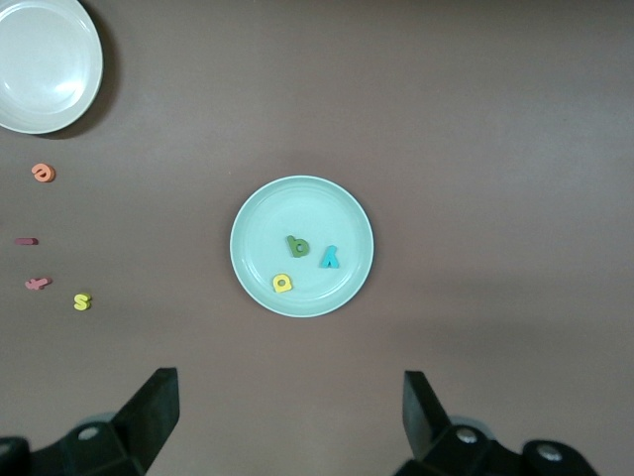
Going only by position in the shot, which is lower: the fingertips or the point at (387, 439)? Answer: the point at (387, 439)
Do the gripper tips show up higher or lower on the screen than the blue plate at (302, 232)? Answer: lower
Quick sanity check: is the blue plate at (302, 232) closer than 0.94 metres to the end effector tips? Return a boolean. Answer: true
